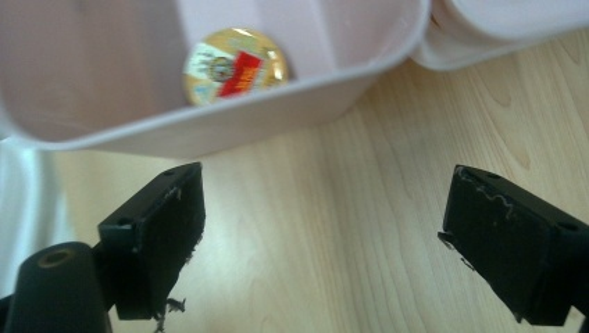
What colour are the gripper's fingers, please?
Black
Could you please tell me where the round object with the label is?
Inside the pale plastic bin
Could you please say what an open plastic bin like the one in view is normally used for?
It is normally used for storing or sorting small items.
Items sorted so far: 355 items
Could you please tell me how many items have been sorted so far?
355 items
How far from the round gold-and-red tin near column 234, row 67 is the spot at pixel column 266, row 142? Say it as you would aloud.
six centimetres
